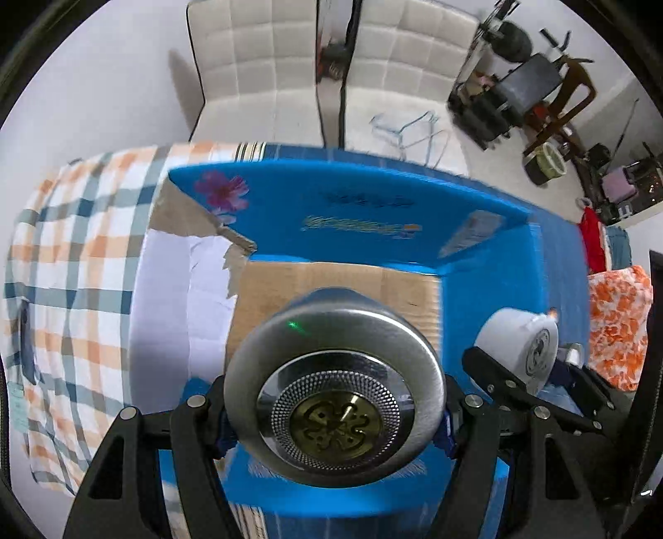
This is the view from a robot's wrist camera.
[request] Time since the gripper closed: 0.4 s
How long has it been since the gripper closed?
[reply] 0.4 s
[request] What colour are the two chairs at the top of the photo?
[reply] The two chairs are white.
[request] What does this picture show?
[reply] It shows a gripper holding a rounded silver metal object over a cluttered table in a room.
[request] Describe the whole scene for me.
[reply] A black gripper holds a round, shiny metal object above a table with a blue open box and a checked cloth on it. Two padded chairs stand on the far side of the table. Exercise equipment and a wooden chair can be seen in the background.
[request] camera distance: the spot at column 336, row 394 less than point column 494, row 167?
[reply] yes
